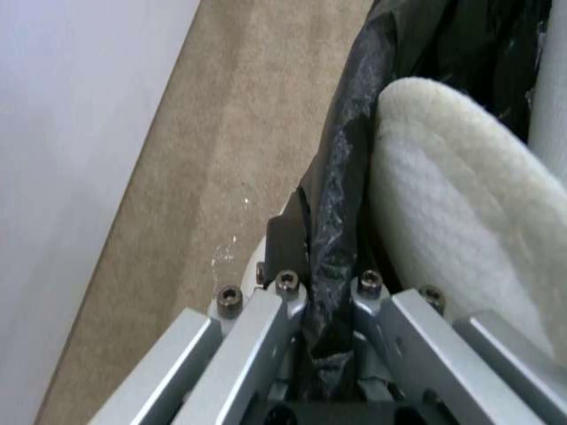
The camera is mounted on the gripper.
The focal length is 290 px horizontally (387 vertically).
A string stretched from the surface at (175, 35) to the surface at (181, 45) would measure 36 millimeters.
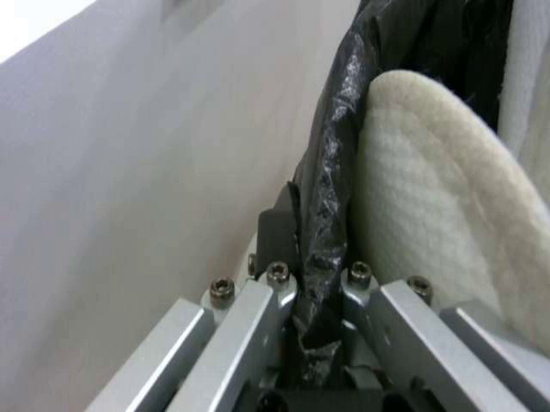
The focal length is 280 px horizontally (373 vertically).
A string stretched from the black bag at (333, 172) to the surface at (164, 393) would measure 76 millimeters.
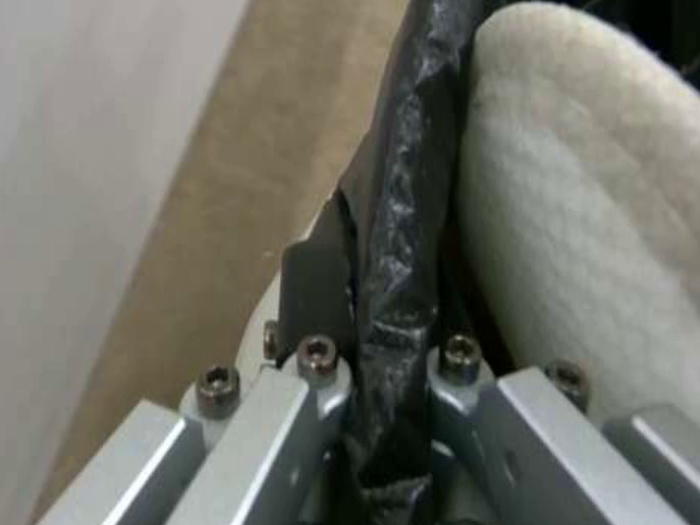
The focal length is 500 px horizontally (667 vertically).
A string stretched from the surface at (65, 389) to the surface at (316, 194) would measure 293 millimeters.
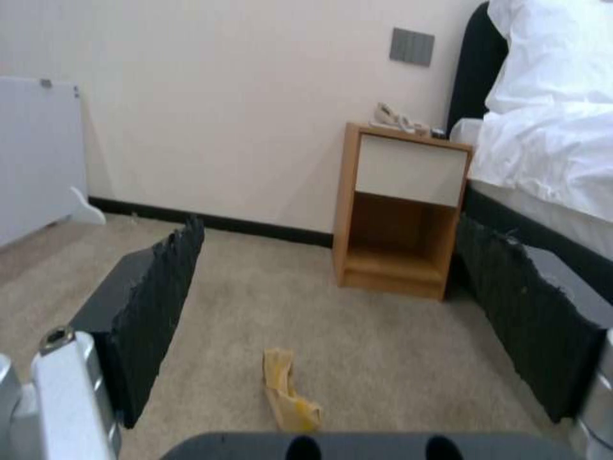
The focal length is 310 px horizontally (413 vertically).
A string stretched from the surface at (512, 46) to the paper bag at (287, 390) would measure 1179 millimeters.
